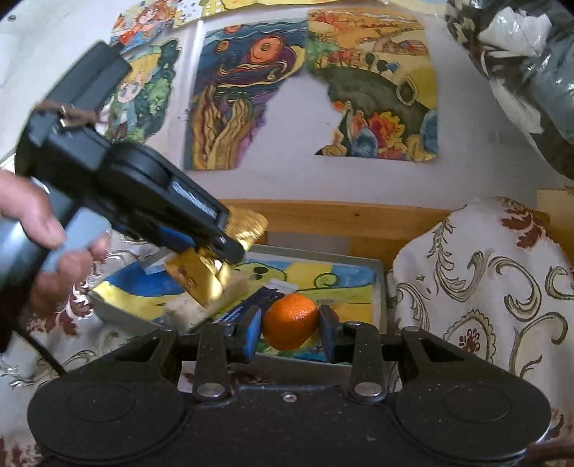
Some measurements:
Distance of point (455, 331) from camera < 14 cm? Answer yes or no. No.
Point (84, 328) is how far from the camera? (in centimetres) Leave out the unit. 26.7
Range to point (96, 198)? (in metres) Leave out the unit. 0.116
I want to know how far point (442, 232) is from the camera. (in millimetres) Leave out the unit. 302
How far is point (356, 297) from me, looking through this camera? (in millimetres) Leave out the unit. 355
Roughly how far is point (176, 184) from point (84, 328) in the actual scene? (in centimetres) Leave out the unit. 29.4
